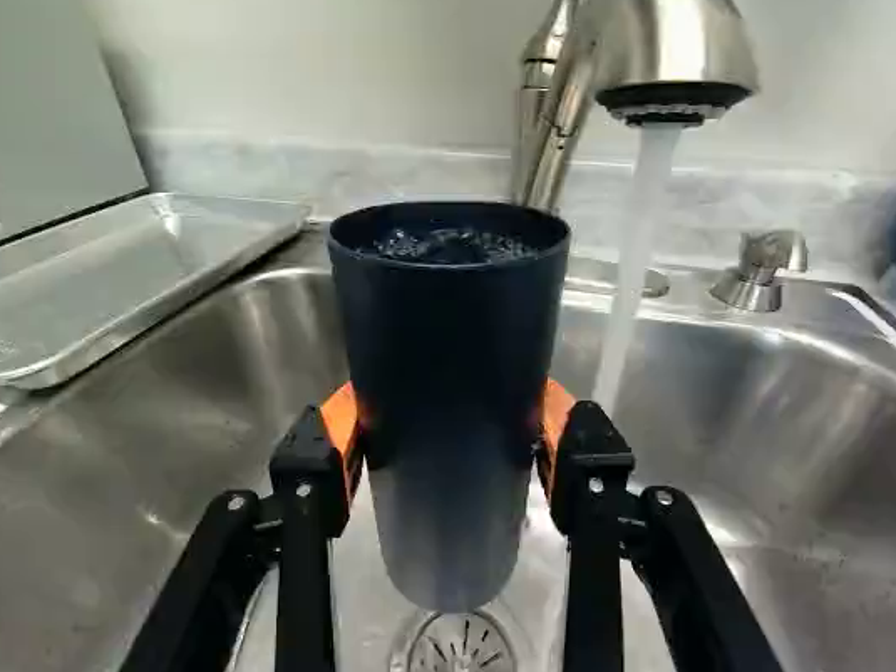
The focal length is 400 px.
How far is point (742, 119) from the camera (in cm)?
37.8
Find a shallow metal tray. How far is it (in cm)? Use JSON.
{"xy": [97, 280], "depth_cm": 37.4}
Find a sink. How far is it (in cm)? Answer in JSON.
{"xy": [799, 453], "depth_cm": 32.0}
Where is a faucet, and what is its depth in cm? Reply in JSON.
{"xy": [674, 39], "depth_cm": 12.4}
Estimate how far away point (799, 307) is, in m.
0.344
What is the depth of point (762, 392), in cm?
33.3
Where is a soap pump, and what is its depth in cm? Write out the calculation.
Location: (757, 272)
Endpoints: (740, 309), (787, 230)
Size in pixels = √((787 - 740)² + (309 - 230)²) = 92 px
Physical size ≈ 7.1 cm
Distance = focal length · physical size / size in pixels = 400 · 7.1 / 92 = 30.9 cm
